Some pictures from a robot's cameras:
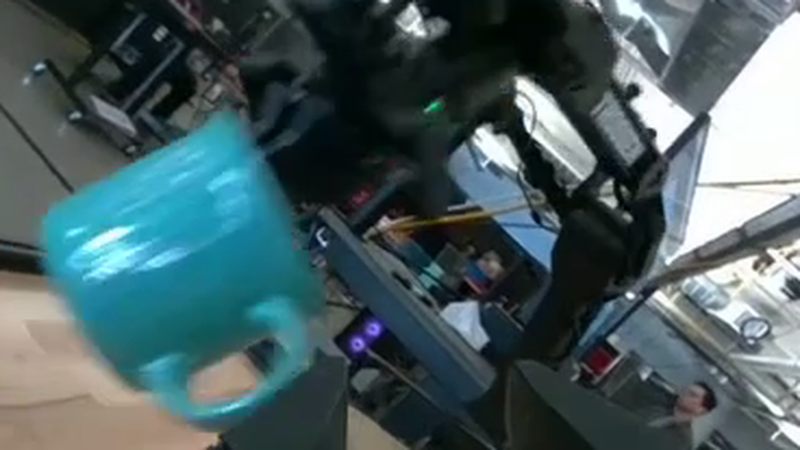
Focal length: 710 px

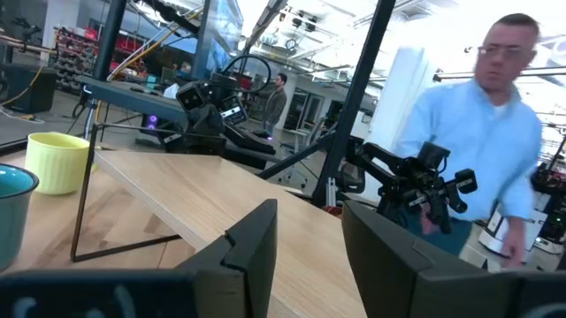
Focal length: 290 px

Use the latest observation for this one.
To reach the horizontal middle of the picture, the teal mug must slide right.
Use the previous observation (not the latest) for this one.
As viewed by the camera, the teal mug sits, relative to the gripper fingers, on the left.
